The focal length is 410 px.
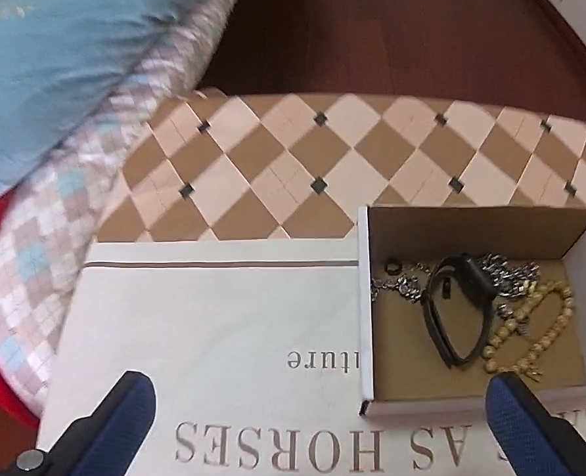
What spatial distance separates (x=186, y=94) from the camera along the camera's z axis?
0.497 m

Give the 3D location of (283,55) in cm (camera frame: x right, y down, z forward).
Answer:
(-3.7, -58.9, 120.8)

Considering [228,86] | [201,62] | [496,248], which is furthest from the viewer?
[228,86]

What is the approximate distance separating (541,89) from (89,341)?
4.372 feet

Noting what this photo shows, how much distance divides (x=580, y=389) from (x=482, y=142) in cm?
25.4

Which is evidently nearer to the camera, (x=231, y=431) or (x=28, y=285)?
(x=231, y=431)

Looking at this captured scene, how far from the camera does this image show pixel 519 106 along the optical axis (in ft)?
3.299

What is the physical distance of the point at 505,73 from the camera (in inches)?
42.90

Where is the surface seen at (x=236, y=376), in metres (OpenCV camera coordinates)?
(-0.041, 0.097, 0.269)

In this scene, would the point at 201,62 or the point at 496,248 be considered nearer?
the point at 496,248

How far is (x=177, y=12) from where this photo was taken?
46.4cm

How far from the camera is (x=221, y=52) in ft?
4.149

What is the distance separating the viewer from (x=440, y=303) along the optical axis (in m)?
0.277

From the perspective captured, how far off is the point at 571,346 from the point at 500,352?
2.46 inches

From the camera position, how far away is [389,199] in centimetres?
33.1

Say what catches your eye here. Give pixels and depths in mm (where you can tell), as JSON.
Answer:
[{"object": "black wristband", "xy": [456, 310], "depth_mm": 273}, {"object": "silver chain", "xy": [509, 267]}, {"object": "blue quilt", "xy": [6, 27], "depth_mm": 297}, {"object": "wooden bead bracelet", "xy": [539, 329]}]

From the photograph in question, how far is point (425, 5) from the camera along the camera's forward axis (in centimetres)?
133.7

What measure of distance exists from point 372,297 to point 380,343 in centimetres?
3.5
